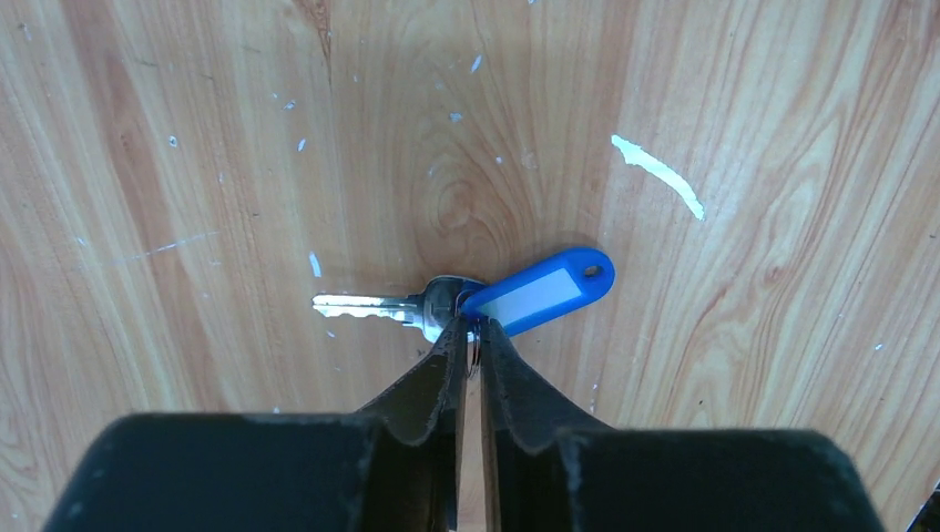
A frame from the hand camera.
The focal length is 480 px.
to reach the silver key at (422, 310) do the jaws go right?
no

